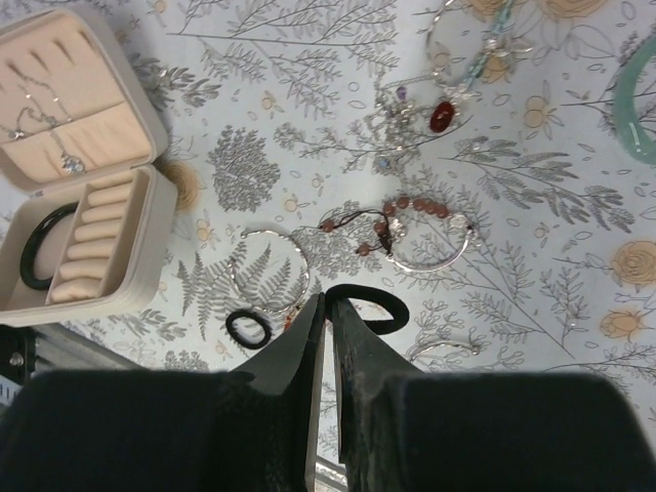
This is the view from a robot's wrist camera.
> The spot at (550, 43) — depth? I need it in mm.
218 mm.
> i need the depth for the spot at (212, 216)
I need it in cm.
31.2 cm.
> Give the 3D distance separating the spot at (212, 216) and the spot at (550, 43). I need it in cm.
24.9 cm.
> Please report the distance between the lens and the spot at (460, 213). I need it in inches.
9.9 in.
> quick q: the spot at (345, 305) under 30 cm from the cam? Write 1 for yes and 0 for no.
1
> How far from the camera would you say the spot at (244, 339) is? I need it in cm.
33.0 cm.
